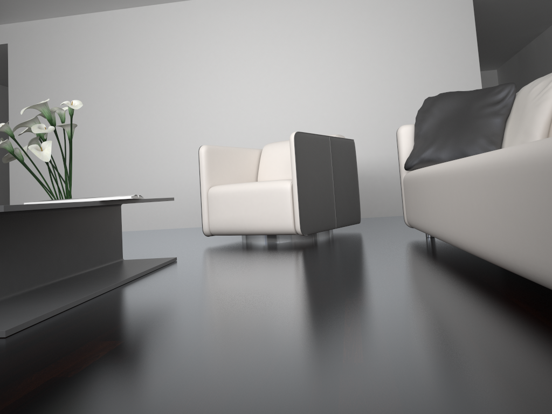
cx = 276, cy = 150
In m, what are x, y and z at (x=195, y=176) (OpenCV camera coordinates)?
(-0.87, 0.28, 5.10)

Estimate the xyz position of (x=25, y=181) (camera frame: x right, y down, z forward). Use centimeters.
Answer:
(-286, 36, 540)

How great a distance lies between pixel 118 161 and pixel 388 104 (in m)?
2.98

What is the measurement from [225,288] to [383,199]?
345 centimetres

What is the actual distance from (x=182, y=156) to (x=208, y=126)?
427 mm

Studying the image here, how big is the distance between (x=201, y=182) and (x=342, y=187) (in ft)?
3.10

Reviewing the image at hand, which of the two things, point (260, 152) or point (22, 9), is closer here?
point (260, 152)

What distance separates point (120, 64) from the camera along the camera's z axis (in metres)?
5.34

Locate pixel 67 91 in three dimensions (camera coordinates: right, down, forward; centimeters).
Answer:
(-238, -66, 541)

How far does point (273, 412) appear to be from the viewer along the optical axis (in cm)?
66

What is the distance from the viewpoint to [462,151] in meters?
2.43

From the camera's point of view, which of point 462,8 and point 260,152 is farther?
point 462,8

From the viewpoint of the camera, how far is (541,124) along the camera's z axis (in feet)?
6.98

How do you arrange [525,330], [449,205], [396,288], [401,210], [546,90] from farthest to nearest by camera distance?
[401,210] → [546,90] → [449,205] → [396,288] → [525,330]

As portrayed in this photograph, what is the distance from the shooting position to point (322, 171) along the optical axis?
2997 mm

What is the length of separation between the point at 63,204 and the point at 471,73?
4.32 meters

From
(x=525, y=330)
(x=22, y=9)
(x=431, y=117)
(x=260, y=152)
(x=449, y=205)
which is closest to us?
(x=525, y=330)

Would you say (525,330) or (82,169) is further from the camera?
(82,169)

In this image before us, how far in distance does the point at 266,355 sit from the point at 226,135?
4259 millimetres

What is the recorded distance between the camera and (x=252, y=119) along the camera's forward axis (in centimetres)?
505

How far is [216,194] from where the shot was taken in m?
3.07

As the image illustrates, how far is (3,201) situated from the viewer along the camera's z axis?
7258 millimetres

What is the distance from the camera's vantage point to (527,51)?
7096 mm
